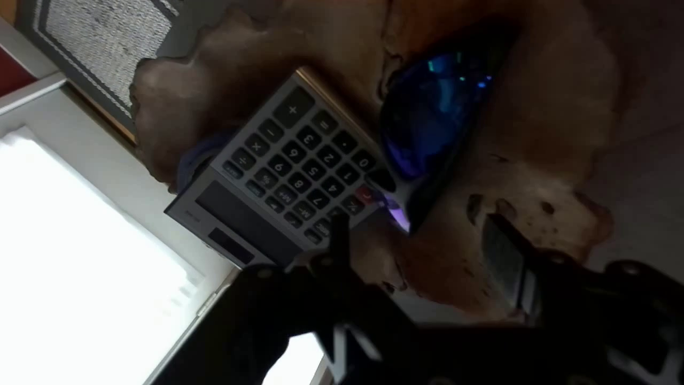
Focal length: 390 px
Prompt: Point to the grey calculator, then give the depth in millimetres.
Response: (299, 179), 258 mm

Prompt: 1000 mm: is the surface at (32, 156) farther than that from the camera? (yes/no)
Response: yes

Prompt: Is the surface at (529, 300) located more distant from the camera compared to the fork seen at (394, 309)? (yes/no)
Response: I'd need a view that shows the fork, and this one doesn't.

